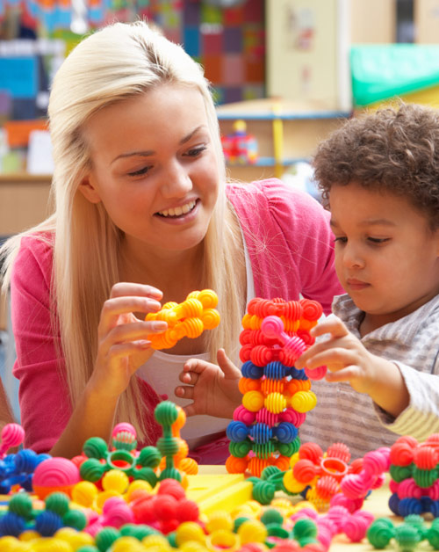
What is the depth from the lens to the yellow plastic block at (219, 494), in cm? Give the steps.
Edge pixels: (186, 492), (251, 491)
Actual size parallel to the image plane ≈ 5.6 cm
Size in pixels = √((251 - 186)² + (492 - 491)²) = 65 px
Focal length ≈ 1450 px
Distance = focal length · actual size / size in pixels = 1450 · 5.6 / 65 = 124.9 cm
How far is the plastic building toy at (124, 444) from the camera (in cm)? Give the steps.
Edge pixels: (79, 474), (185, 421)
Actual size parallel to the image plane ≈ 10.1 cm
Size in pixels = √((185 - 79)² + (474 - 421)²) = 119 px
Distance = focal length · actual size / size in pixels = 1450 · 10.1 / 119 = 123.1 cm
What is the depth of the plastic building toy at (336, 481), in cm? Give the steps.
Edge pixels: (285, 472), (383, 482)
Actual size parallel to the image plane ≈ 8.4 cm
Size in pixels = √((383 - 285)² + (482 - 472)²) = 99 px
Distance = focal length · actual size / size in pixels = 1450 · 8.4 / 99 = 123.0 cm
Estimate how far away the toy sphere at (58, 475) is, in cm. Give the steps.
Edge pixels: (32, 478), (80, 478)
Actual size parallel to the image plane ≈ 4.0 cm
Size in pixels = 80 - 32 = 48 px
Distance = focal length · actual size / size in pixels = 1450 · 4.0 / 48 = 120.8 cm
